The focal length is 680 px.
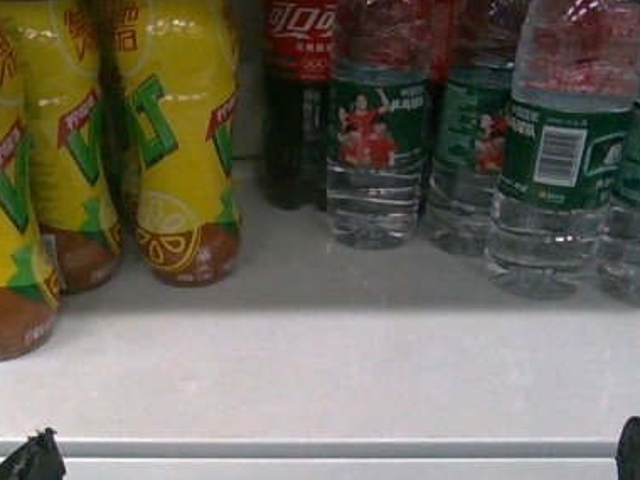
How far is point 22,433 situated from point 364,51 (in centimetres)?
29.5

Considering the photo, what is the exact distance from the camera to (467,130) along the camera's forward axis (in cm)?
44.6

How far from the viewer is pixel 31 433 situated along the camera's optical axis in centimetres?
29.6

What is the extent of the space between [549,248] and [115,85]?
0.272 m

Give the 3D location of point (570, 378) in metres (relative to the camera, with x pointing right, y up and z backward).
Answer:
(0.130, -0.073, -0.355)

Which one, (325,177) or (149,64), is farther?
(325,177)

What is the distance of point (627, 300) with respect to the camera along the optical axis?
0.425 metres

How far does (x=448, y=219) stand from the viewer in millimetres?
479

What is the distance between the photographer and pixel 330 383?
1.123ft

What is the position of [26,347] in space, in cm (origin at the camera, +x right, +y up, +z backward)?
(-15.8, -5.8, -34.8)

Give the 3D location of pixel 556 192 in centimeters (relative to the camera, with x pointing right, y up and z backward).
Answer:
(13.2, 2.6, -39.3)

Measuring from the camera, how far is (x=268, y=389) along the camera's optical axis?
33.5cm

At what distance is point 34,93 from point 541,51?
0.884 feet

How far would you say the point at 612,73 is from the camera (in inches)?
14.62

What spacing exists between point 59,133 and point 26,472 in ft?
1.050

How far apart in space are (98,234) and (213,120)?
0.100 meters

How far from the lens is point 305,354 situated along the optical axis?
36.6cm

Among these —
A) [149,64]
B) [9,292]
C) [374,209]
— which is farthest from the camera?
[374,209]

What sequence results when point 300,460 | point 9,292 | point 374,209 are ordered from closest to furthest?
point 300,460, point 9,292, point 374,209

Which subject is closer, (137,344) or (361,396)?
(361,396)

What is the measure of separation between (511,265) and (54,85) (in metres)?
0.284

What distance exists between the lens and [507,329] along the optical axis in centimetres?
39.7

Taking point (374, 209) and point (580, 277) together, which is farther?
point (374, 209)
